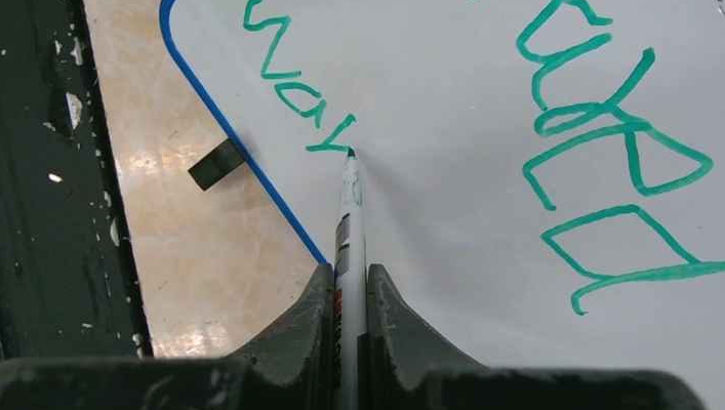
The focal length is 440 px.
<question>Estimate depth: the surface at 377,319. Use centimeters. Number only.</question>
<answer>9.2</answer>
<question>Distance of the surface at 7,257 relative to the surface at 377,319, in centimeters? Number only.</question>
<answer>22.6</answer>
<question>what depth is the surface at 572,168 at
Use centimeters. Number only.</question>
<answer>14.8</answer>
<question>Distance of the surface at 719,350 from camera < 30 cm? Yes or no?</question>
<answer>yes</answer>
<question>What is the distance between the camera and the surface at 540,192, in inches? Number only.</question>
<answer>6.2</answer>
